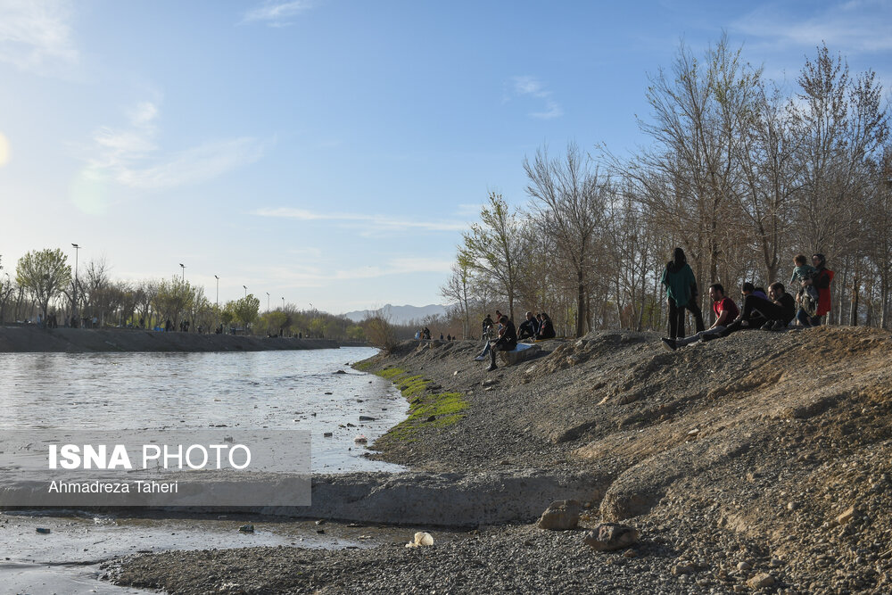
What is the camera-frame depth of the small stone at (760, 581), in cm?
539.1
